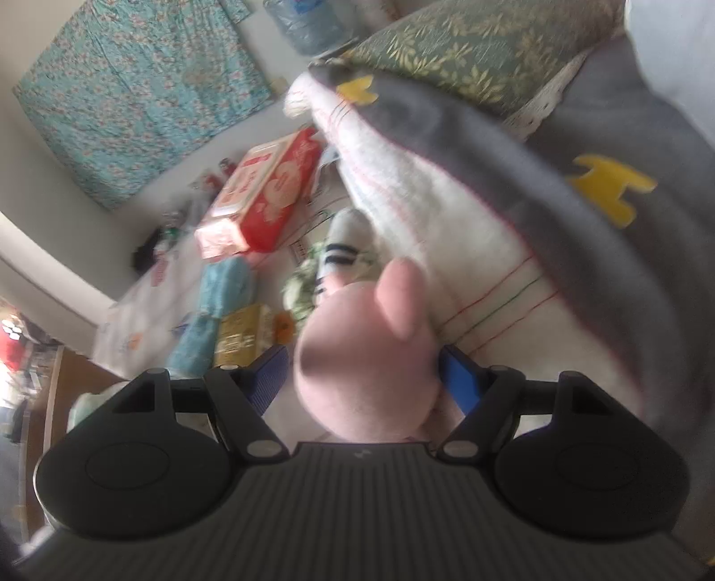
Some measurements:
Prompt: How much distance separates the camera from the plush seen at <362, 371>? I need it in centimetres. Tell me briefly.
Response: The plush seen at <362, 371> sits about 11.6 cm away.

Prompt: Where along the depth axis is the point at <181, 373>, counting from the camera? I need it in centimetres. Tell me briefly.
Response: The depth is 27.1 cm.

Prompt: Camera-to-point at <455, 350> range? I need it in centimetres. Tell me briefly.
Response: About 11.6 cm.

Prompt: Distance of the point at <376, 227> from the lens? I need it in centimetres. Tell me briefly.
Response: The depth is 20.1 cm.

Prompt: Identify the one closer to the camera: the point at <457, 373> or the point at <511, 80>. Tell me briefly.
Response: It's the point at <457, 373>.

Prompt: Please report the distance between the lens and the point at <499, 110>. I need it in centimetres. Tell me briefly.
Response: The camera is 20.1 cm from the point at <499, 110>.

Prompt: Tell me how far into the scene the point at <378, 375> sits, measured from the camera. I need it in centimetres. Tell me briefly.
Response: It's roughly 11.6 cm from the lens.

